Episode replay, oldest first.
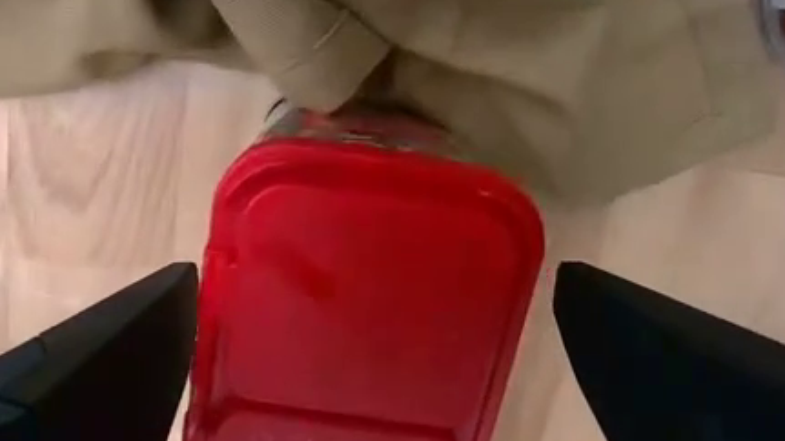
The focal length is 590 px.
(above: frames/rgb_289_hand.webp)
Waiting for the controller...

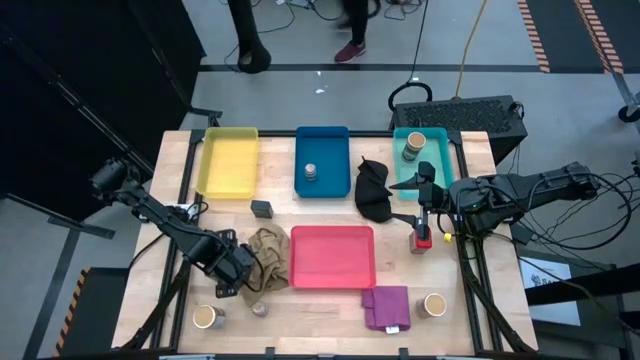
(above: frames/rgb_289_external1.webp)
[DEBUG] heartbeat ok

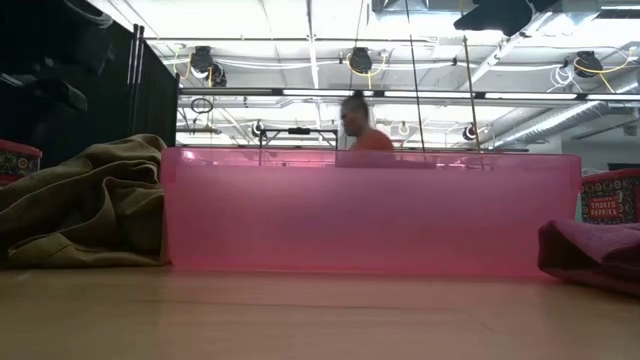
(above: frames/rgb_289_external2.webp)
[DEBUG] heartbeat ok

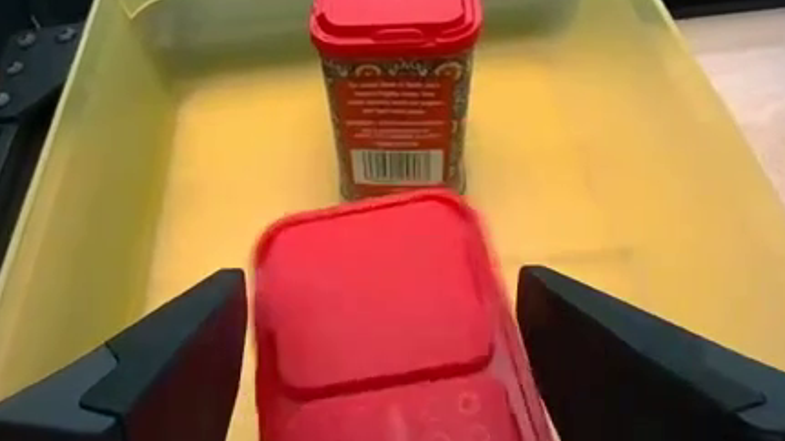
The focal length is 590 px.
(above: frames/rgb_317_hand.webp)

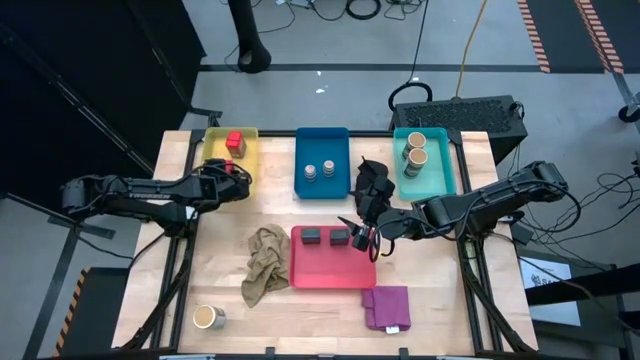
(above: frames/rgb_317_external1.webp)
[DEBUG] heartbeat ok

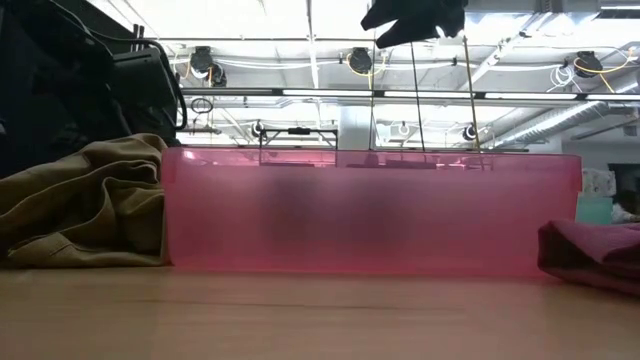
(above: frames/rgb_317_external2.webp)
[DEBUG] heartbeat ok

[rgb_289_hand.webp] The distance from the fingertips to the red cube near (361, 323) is 3 cm.
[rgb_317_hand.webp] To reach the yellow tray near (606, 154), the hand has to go right.
